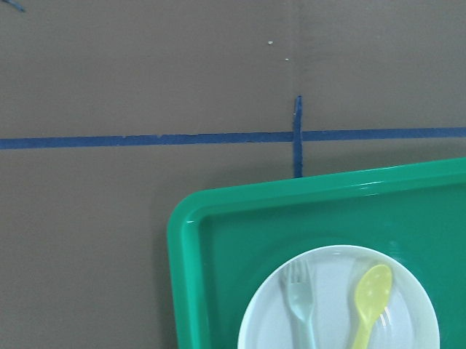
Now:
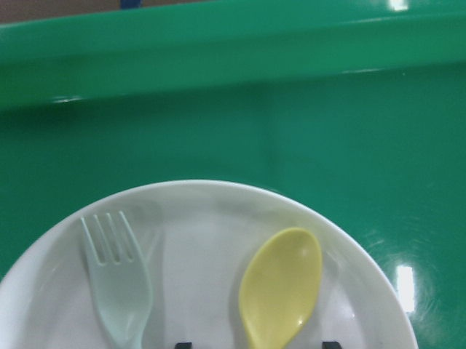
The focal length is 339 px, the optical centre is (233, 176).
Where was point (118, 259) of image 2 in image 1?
[299, 281]
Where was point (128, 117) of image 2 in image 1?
[297, 214]
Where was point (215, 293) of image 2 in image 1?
[341, 296]
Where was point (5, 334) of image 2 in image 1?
[252, 318]
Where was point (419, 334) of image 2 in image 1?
[434, 313]
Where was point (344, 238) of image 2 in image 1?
[401, 268]
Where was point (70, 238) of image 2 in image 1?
[280, 272]
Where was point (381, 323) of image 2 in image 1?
[418, 306]
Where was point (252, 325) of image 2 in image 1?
[361, 310]
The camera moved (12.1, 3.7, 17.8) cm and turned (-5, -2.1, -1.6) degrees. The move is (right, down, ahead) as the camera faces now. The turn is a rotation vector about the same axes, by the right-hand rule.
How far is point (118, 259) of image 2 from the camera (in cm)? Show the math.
In image 1: (299, 281)
Lens distortion: small
Without the rotation = (299, 281) rotated by (5, 2.1, 1.6) degrees = (308, 252)
Parallax in x = 308 - 118 = 190 px
Pixels from centre = 308 - 233 = 75 px
Depth = (focal length * move right - pixels from centre * move ahead) / parallax = (339 * 12.1 - 75 * 17.8) / 190 = (4101.9 - 1335) / 190 = 2766.9 / 190 = 14.6 cm
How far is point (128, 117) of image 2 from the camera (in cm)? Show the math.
In image 1: (297, 214)
Lens distortion: small
Without the rotation = (297, 214) rotated by (5, 2.1, 1.6) degrees = (309, 186)
Parallax in x = 309 - 128 = 181 px
Pixels from centre = 309 - 233 = 76 px
Depth = (focal length * move right - pixels from centre * move ahead) / parallax = (339 * 12.1 - 76 * 17.8) / 181 = (4101.9 - 1352.8) / 181 = 2749.1 / 181 = 15.2 cm
